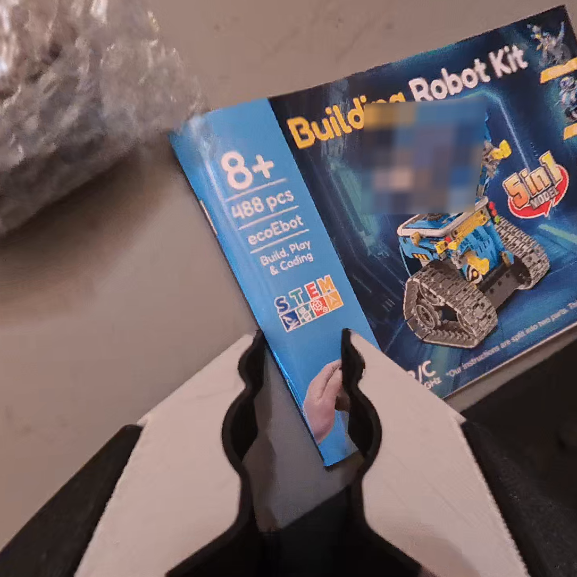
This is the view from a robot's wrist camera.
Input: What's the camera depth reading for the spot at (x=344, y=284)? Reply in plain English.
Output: The distance between the lens and the spot at (x=344, y=284) is 0.165 metres.
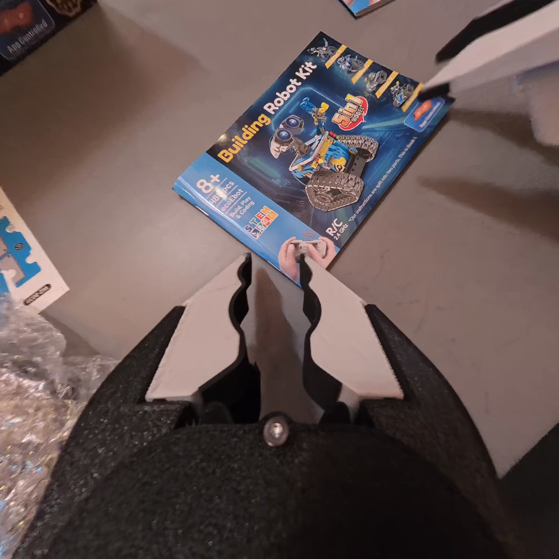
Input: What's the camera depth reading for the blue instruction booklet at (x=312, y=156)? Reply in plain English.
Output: The distance between the lens and the blue instruction booklet at (x=312, y=156) is 0.182 metres.
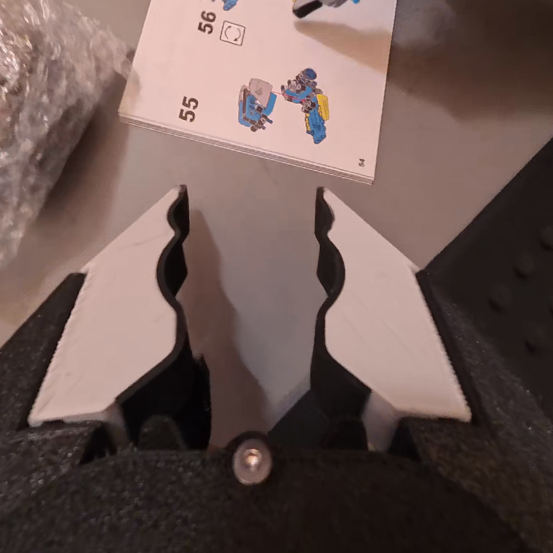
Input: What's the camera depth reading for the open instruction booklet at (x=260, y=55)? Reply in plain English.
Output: The distance between the lens and the open instruction booklet at (x=260, y=55) is 0.171 metres.
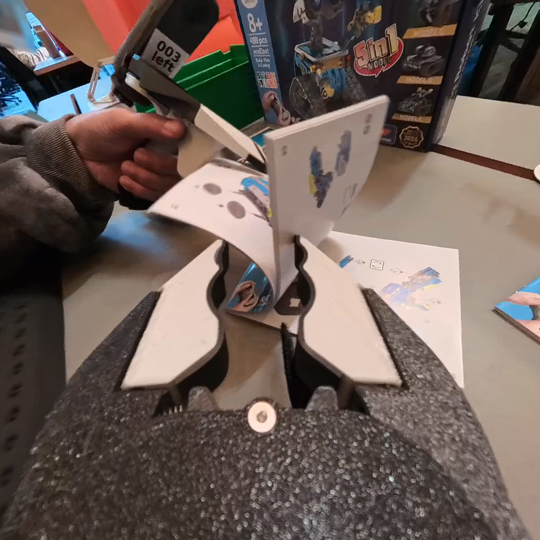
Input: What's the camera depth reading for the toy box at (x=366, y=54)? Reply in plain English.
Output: The distance between the lens and the toy box at (x=366, y=54) is 0.290 metres.
